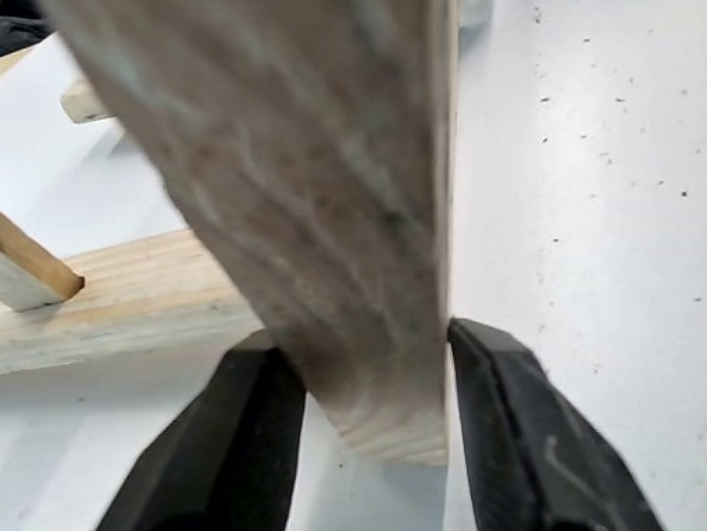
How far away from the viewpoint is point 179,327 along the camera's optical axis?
0.392 ft

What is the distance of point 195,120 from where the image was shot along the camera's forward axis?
5.1 centimetres

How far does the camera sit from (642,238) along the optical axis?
0.14m

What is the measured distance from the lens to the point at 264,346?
7.6 cm

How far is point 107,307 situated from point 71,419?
0.07m

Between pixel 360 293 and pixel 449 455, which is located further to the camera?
pixel 449 455

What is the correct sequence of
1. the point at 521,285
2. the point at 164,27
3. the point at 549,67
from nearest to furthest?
the point at 164,27
the point at 521,285
the point at 549,67

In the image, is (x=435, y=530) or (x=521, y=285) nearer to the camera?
(x=435, y=530)

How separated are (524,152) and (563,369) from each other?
3.95 inches

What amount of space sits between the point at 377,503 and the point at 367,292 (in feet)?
0.24

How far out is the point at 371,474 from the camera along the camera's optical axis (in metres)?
0.11

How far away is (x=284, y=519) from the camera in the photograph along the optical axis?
0.244 feet

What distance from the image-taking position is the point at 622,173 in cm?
15.7

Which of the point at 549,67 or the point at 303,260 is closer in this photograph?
the point at 303,260

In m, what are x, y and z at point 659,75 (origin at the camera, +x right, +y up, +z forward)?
(0.136, 0.084, 0.187)

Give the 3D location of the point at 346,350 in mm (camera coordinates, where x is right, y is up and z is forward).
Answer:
(-1, -15, 74)

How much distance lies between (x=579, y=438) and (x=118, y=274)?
5.14 inches

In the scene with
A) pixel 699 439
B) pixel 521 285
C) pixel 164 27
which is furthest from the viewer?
pixel 521 285

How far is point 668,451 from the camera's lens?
0.10m

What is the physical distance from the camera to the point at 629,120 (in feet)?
0.57

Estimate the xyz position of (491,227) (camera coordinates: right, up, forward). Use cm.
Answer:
(5.2, 1.4, 15.8)

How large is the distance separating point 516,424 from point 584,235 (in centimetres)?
10.7
